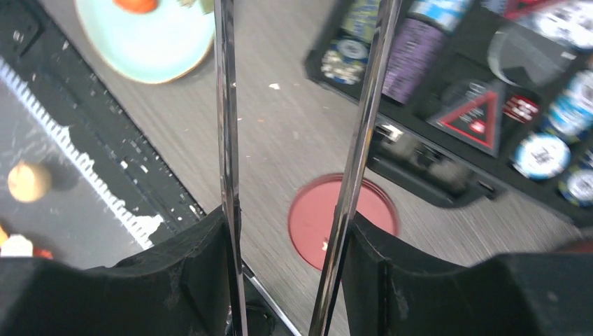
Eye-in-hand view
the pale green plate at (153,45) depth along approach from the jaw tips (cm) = 29
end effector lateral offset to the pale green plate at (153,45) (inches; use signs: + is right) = -7
